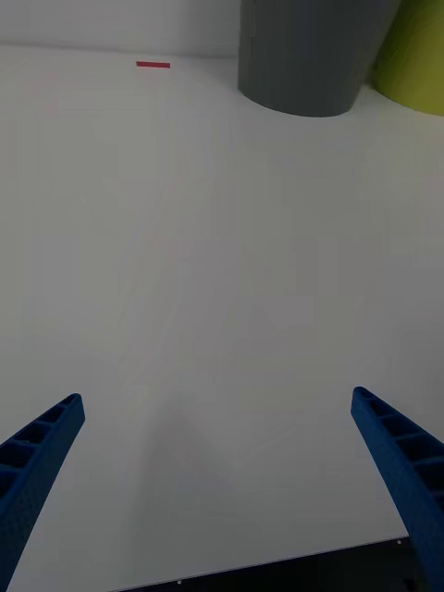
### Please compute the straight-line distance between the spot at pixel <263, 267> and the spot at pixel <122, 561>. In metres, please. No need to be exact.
0.19 metres

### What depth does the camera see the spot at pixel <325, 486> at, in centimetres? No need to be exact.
18 centimetres

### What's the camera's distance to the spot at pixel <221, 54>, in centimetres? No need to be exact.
53 centimetres

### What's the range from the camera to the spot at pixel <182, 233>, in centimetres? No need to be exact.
28 centimetres

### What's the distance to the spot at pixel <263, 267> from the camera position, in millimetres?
265 millimetres

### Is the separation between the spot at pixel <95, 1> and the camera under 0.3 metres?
nope

